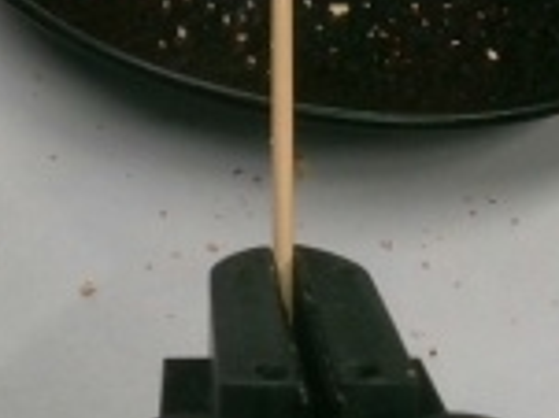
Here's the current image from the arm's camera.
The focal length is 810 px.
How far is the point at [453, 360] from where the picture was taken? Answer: about 15.7 centimeters
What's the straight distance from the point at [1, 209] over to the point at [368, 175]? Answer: about 8.0 centimeters
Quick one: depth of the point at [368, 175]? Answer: about 18.5 centimeters
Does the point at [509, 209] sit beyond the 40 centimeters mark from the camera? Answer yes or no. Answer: no
